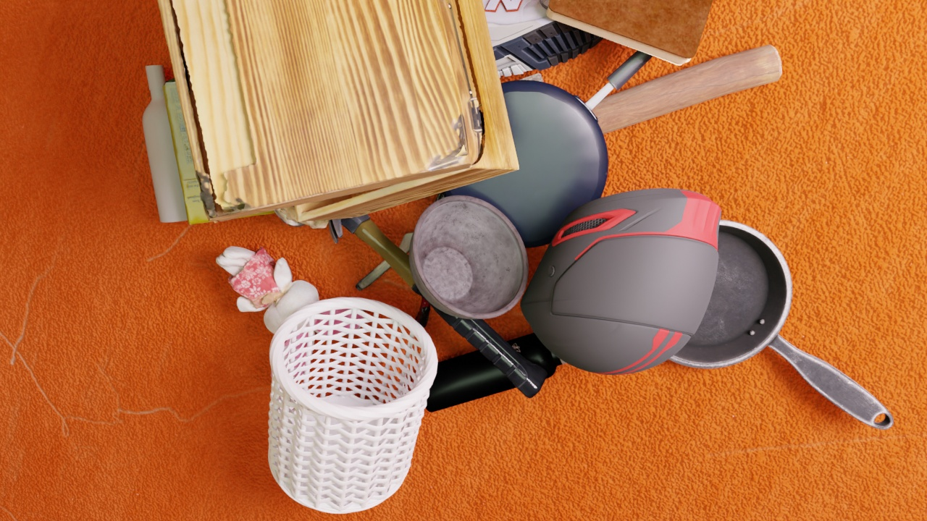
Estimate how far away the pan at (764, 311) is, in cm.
81.2
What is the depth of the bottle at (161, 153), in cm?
85.7
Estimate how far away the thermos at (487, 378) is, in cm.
86.3
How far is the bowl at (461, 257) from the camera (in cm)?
76.0
